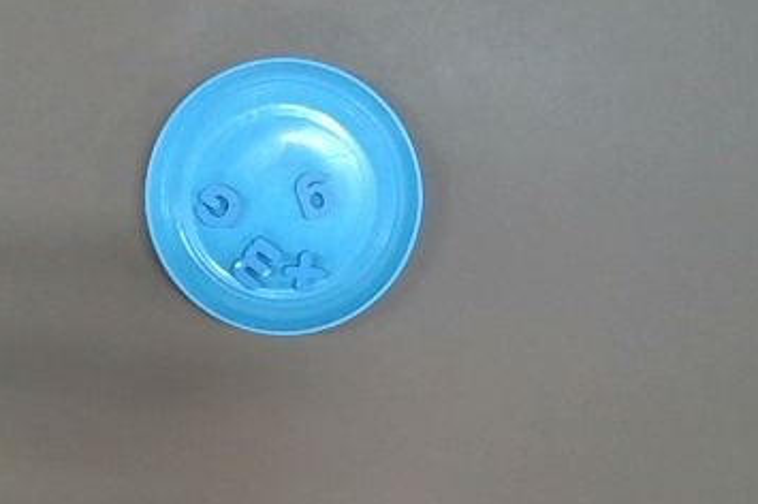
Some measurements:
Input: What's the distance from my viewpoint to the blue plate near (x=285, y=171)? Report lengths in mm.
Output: 605 mm.
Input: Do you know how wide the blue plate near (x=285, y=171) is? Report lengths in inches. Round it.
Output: 8 in.
